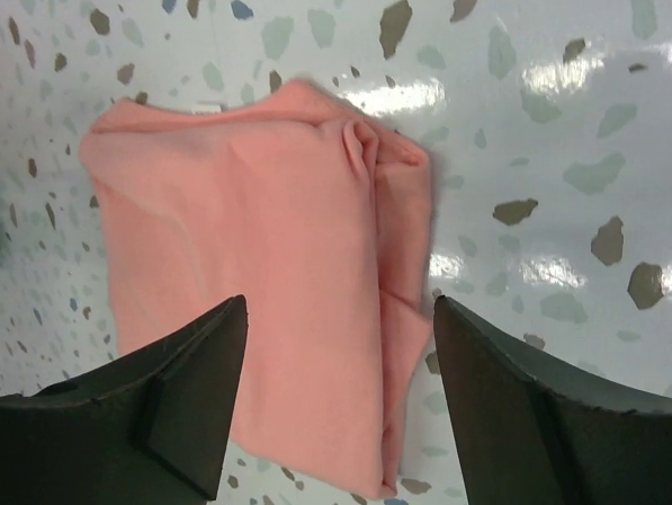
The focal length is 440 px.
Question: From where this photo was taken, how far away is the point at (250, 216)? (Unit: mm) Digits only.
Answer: 243

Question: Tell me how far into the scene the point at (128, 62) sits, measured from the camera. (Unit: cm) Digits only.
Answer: 29.7

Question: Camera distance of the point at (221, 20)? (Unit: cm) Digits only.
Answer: 24.9

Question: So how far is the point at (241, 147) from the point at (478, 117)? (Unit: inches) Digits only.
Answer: 4.7

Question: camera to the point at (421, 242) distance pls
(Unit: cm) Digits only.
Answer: 22.5

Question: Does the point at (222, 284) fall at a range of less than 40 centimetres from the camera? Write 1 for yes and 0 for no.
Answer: 1

